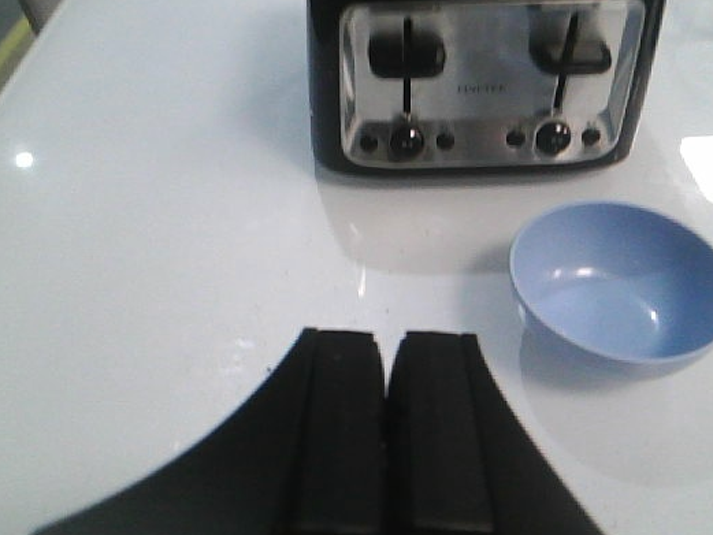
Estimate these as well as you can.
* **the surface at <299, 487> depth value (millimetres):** 79
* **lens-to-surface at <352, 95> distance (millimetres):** 493
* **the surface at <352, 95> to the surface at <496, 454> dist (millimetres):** 436
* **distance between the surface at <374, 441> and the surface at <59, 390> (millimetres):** 397
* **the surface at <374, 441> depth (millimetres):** 89
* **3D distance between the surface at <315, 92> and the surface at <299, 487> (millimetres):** 445
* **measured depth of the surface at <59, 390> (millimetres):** 435
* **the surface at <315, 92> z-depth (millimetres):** 496
